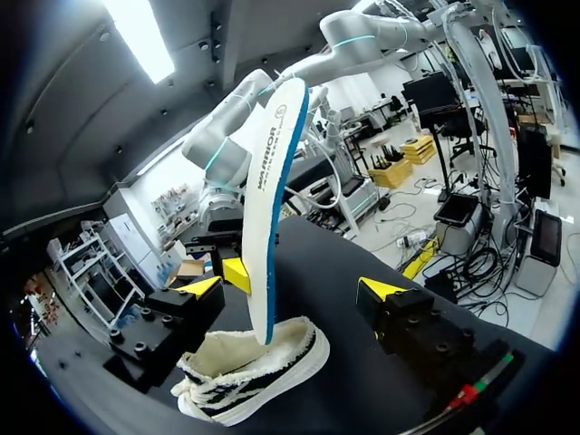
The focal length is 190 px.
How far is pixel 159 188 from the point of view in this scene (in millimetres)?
4085

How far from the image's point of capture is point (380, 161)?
6.581 feet

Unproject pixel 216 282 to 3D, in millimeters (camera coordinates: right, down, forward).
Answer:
(-44, 40, 100)

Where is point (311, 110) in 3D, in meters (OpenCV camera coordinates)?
(0.142, -0.747, 1.247)

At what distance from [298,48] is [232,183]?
17.274 feet

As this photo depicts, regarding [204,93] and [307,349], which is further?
[204,93]

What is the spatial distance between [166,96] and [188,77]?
615 mm

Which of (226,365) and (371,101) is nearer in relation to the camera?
(226,365)

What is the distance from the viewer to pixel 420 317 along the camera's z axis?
0.053 m

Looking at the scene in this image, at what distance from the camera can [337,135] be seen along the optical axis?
176.2 centimetres

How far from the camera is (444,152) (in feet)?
6.194

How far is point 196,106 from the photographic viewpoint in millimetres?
3658

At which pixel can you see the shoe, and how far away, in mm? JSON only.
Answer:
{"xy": [258, 373], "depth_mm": 146}

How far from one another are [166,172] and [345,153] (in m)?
4.363

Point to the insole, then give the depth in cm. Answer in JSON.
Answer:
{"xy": [269, 182], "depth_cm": 13.2}

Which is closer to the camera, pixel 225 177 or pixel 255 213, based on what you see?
pixel 255 213

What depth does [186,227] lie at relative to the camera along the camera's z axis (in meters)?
4.182

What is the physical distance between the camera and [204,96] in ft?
11.981

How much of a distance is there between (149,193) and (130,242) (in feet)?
5.093
